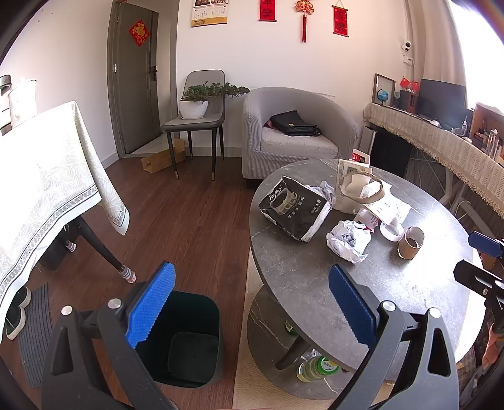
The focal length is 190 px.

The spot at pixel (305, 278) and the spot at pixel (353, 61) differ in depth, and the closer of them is the spot at pixel (305, 278).
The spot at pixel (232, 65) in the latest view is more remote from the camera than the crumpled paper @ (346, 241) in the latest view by 1.097 m.
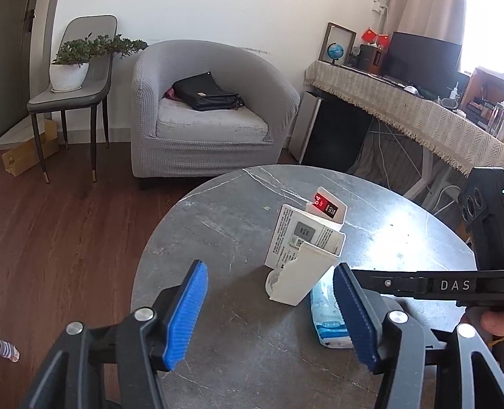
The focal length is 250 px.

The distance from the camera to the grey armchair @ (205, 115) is 1.012 m.
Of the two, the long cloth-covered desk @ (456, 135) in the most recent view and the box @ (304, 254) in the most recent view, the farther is the long cloth-covered desk.
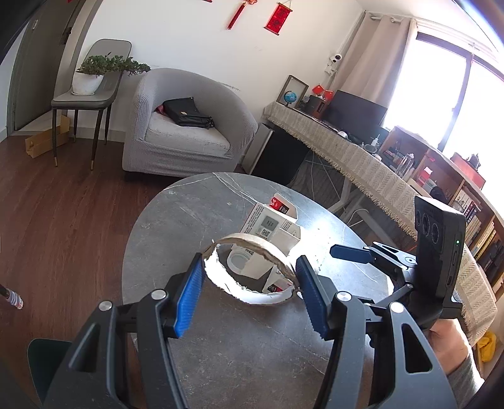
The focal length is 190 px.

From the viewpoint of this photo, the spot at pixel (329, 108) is 1.534 m away.
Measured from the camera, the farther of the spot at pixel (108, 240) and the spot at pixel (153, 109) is the spot at pixel (153, 109).
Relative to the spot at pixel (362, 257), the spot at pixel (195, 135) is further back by 0.746 m.
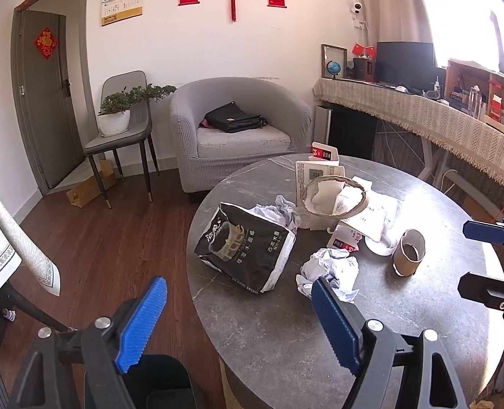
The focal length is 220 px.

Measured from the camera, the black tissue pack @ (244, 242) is 0.174 m away.
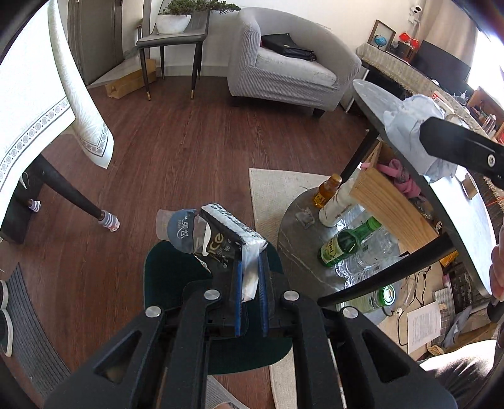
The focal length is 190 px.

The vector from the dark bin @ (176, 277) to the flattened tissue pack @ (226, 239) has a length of 0.354 m.
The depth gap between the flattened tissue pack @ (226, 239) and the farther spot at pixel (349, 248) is 0.256 m.
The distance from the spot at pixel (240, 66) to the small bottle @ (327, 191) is 0.761 m.
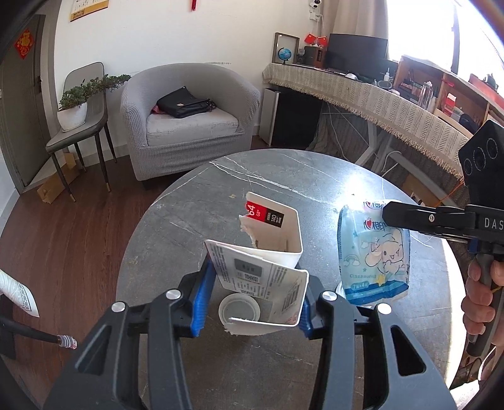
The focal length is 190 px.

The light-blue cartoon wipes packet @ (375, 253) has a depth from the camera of 0.112 m.
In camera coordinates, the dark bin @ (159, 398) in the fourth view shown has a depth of 0.392 m.
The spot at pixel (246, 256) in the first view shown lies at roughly 0.847 m from the camera.
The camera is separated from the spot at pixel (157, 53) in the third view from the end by 1.163 m.
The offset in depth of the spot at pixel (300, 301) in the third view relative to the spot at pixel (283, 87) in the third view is -1.280 m.
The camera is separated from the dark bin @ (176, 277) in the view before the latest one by 0.414 m.
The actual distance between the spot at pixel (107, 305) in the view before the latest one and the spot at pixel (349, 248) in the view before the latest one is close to 0.683 m.
